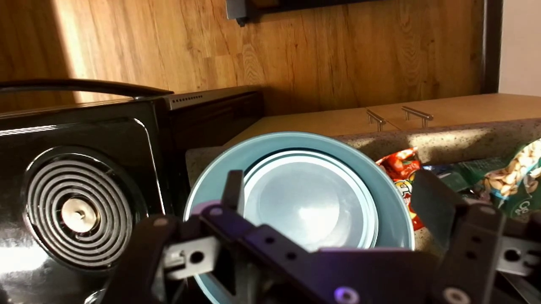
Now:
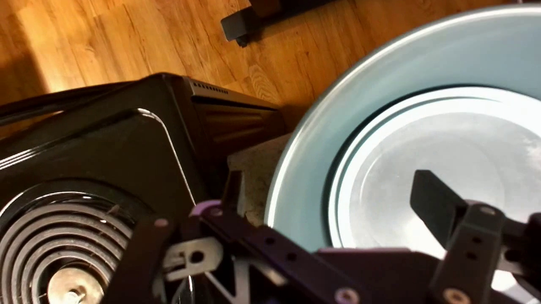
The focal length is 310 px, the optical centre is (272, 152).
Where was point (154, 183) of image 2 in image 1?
[136, 162]
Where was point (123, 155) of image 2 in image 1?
[120, 141]
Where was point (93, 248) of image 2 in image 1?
[93, 191]
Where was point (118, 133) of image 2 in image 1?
[118, 128]
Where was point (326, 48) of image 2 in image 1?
[313, 45]
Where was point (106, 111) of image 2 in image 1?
[113, 113]
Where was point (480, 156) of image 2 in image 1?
[324, 190]
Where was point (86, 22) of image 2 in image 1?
out of view
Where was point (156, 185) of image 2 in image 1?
[136, 164]
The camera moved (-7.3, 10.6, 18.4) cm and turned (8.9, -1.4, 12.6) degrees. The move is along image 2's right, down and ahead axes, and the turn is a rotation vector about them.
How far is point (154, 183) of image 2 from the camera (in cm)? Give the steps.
In image 1: (136, 162)
Lens distortion: small
Without the rotation = (136, 162) rotated by (-8.9, 1.4, -12.6) degrees = (153, 239)
Disparity in y = 239 - 183 = 56 px
Pixels from centre = 239 - 152 = 87 px
Depth = (focal length * move down - pixels from centre * move ahead) / disparity = (310 * 10.6 - 87 * 18.4) / 56 = (3286 - 1600.8) / 56 = 1685.2 / 56 = 30.1 cm
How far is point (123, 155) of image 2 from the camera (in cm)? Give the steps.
In image 1: (120, 141)
Lens distortion: small
Without the rotation = (120, 141) rotated by (-8.9, 1.4, -12.6) degrees = (134, 222)
Disparity in y = 222 - 155 = 67 px
Pixels from centre = 222 - 152 = 70 px
Depth = (focal length * move down - pixels from centre * move ahead) / disparity = (310 * 10.6 - 70 * 18.4) / 67 = (3286 - 1288) / 67 = 1998 / 67 = 29.8 cm
